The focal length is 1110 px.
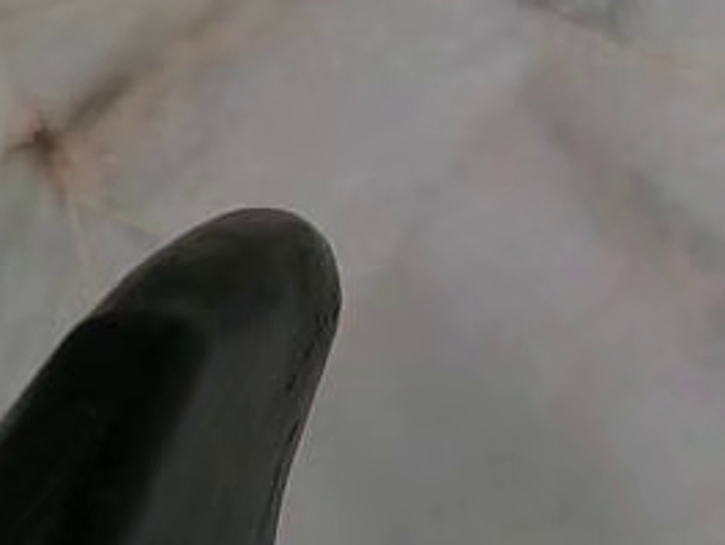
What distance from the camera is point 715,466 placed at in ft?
2.036

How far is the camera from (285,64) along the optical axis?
742mm

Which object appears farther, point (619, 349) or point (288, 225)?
point (619, 349)

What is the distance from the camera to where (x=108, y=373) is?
0.071 m

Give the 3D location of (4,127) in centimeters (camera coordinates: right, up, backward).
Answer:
(-25.6, 10.6, -83.8)

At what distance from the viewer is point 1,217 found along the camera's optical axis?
827 millimetres

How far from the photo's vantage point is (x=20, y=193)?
0.822 metres

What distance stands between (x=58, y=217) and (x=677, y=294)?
431 millimetres

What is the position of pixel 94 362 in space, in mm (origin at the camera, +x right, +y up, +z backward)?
(-16, -6, -72)

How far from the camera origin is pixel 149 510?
2.57 inches

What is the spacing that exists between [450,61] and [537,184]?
0.099 m

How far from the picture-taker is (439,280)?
687mm

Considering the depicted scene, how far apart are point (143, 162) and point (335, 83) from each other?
14.8 cm

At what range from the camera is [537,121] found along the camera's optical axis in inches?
26.58

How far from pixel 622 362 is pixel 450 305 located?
11.2 cm

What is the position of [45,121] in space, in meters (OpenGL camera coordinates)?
(-0.223, 0.108, -0.821)

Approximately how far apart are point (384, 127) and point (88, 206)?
222mm

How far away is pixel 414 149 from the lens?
0.700 m

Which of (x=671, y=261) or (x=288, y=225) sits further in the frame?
(x=671, y=261)

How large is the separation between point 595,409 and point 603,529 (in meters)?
0.069
